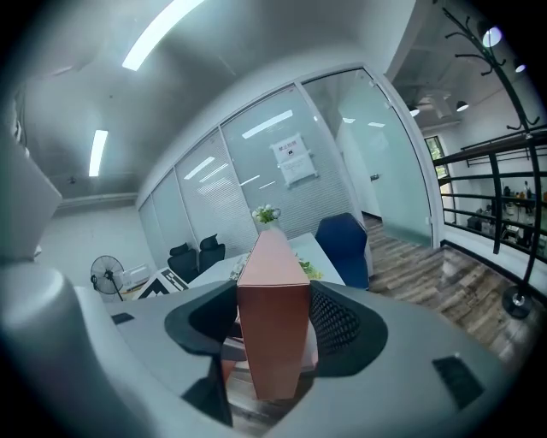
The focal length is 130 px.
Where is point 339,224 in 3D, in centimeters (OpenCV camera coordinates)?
(57.0, 5.1, 100.6)

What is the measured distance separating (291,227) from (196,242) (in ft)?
5.114

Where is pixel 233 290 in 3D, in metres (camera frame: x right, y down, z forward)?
(-0.026, 0.050, 0.082)

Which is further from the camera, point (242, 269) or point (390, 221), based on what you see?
point (390, 221)

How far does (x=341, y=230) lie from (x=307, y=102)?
1.381 m

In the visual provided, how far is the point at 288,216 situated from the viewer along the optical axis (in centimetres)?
139.2

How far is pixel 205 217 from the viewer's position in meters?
1.765

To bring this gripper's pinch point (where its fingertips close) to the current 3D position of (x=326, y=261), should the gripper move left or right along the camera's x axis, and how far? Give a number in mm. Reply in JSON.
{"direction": "right", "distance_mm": 251}

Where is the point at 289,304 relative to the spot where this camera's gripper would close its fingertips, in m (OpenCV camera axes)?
(0.020, 0.010, -0.022)

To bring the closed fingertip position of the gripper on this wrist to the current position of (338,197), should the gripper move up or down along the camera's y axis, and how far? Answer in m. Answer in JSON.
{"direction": "up", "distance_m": 0.267}

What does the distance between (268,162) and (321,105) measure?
2391 mm

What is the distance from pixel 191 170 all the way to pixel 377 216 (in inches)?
148.30

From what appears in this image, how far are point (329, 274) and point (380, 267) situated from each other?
4.445 feet

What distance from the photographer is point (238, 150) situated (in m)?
1.447

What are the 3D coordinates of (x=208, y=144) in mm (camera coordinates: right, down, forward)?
(-894, -1048, 1569)

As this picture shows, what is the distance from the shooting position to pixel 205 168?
5.367 ft

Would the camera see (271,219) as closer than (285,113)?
Yes

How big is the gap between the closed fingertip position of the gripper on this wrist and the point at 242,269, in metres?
0.492

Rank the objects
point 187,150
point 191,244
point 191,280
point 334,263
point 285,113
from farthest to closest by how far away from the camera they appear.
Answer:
point 191,244, point 187,150, point 191,280, point 285,113, point 334,263

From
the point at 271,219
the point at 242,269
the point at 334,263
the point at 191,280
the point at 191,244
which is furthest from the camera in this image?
the point at 191,244

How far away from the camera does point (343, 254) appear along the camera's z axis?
3.209 feet

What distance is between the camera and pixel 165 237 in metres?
2.247

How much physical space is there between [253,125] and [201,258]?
1810mm

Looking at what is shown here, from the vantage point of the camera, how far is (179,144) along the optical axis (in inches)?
68.96

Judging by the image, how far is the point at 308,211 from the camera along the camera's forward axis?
131.8 cm

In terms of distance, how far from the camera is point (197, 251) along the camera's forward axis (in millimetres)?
1941
